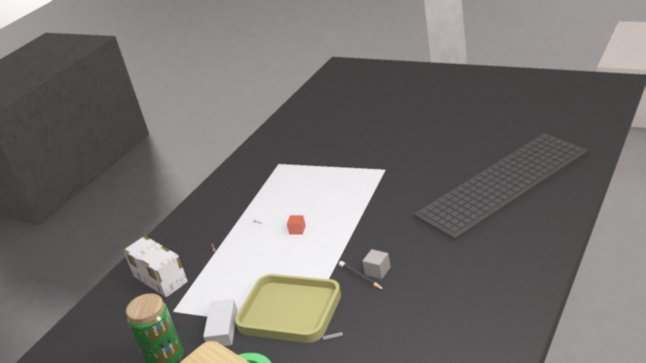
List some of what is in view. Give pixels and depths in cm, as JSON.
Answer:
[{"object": "block", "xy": [376, 263], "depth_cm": 154.7}, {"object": "tray", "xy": [288, 307], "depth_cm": 153.8}, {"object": "pencil", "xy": [359, 274], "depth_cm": 157.5}]

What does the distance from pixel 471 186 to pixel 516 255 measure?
0.805ft

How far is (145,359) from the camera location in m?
1.445

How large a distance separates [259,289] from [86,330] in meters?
0.371

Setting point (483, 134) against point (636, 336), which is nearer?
point (483, 134)

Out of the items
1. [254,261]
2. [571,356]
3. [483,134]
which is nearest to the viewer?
[254,261]

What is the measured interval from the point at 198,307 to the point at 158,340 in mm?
190

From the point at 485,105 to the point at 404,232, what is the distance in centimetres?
57.7

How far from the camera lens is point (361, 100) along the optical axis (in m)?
2.234

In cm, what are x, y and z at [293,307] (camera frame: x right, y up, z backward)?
(-6.0, -25.4, -153.6)

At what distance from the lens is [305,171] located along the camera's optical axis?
1964mm

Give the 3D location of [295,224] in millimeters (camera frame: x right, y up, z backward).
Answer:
(-61, -97, -1725)

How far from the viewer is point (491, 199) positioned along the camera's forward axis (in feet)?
5.566

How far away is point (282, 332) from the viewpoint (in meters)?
1.457

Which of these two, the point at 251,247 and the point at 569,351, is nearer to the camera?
the point at 251,247

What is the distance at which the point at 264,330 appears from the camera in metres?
1.471

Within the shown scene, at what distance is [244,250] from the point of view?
1730 mm

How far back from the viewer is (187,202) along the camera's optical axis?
6.363ft
